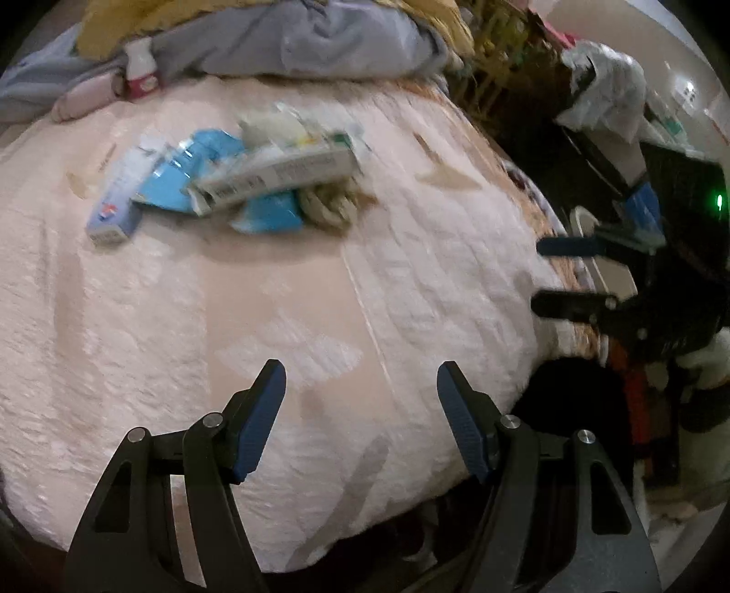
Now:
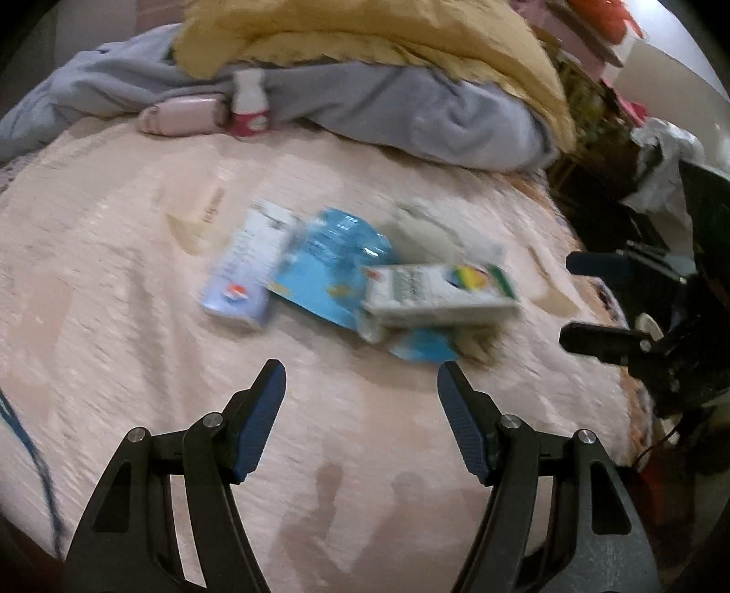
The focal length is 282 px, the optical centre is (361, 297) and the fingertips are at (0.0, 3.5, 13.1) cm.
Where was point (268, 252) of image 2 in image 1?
[138, 174]
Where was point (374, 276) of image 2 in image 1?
[217, 165]
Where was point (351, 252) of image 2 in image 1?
[205, 155]
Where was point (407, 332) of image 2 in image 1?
[246, 204]
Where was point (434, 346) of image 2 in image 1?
[275, 213]
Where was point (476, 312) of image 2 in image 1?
[305, 166]
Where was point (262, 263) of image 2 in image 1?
[132, 183]
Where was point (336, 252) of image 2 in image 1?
[192, 159]
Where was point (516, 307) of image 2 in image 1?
[351, 153]
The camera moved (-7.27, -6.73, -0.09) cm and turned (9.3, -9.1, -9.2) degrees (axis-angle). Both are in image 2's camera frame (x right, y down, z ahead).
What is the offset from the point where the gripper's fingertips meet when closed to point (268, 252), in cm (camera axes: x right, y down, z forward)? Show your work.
Same point in image 1: (138, 174)
Lens distortion: too large to triangulate
Depth ≈ 21.7 cm
Right of the camera ≈ -7.4 cm
Down from the camera ≈ -3.7 cm
Offset = (right, down, depth) - fingertips = (-7.4, -3.7, 21.7) - (0.0, 3.5, 13.1) = (-7.4, -7.2, 8.6) cm
Between the fingers? no
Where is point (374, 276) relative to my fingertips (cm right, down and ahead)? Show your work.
Same point in image 1: (217, 165)
Lens distortion: too large to triangulate
Depth ≈ 20.4 cm
Right of the camera = (x - centre x) · depth / focal length = (374 - 361) · 20.4 / 282 = 0.9 cm
Down from the camera = (y - centre y) · depth / focal length = (276 - 297) · 20.4 / 282 = -1.5 cm
Offset = (right, down, depth) - fingertips = (0.9, -1.5, 20.4) - (0.0, 3.5, 13.1) = (0.9, -5.0, 7.3) cm
Between the fingers? no
